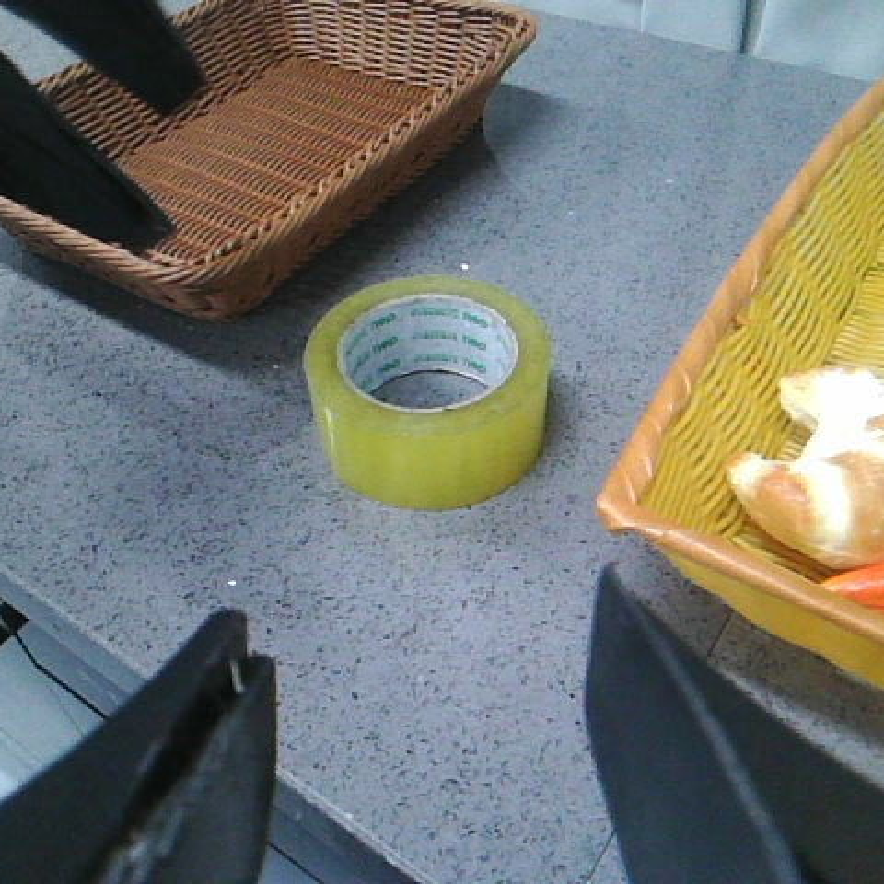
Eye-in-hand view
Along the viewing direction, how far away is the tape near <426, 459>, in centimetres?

38.1 centimetres.

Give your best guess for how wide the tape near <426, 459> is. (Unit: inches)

4.0 inches.

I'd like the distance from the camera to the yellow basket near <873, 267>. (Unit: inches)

19.3 inches.

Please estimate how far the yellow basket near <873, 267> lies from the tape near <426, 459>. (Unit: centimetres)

28.3 centimetres.

